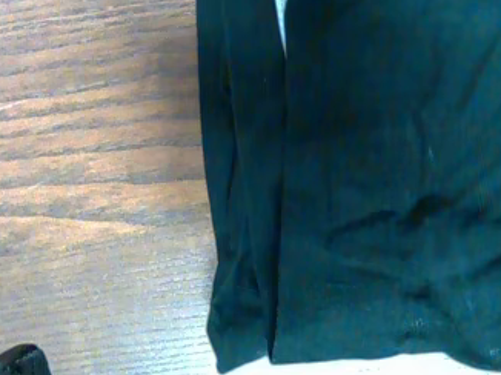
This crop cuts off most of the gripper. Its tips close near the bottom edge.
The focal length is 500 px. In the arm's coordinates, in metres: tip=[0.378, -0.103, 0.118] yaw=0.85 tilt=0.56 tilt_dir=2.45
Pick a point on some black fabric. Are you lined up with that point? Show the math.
Black fabric: at (491, 175)
Where the gripper would land: (289, 301)
Error right in the picture ~ 0.089 m
Error up in the picture ~ 0.056 m
Picture right, in the arm's axes = (cos(yaw), sin(yaw)) = (cos(0.85), sin(0.85)) = (0.660, 0.751)
Picture up, in the arm's axes = (-sin(yaw), cos(yaw)) = (-0.751, 0.660)
Move = error right * picture right + error up * picture up = 0.089 * (0.660, 0.751) + 0.056 * (-0.751, 0.660) = (0.017, 0.104) m
Goal = tip + move = (0.378, -0.103) + (0.017, 0.104) = (0.395, 0.001) m
Length of the move = sqrt(0.017**2 + 0.104**2) = 0.105 m
Lined up (within 0.02 m)? 0.105 >= 0.02, so no
